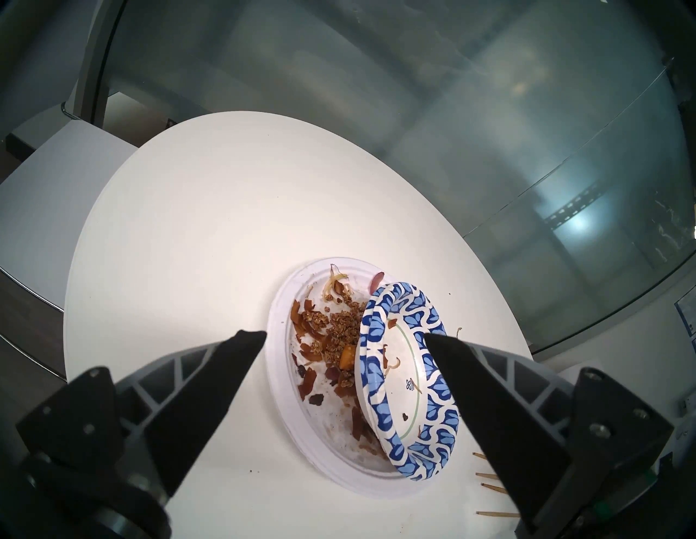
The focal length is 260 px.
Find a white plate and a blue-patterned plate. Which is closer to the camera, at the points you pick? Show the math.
White plate: pixel (320, 429), depth ≈ 21.1 cm
Blue-patterned plate: pixel (407, 403), depth ≈ 28.2 cm
Comparison: 21.1 < 28.2
Closer: white plate
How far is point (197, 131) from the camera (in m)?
0.328
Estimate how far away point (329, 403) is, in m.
0.233
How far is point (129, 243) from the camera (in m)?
0.199
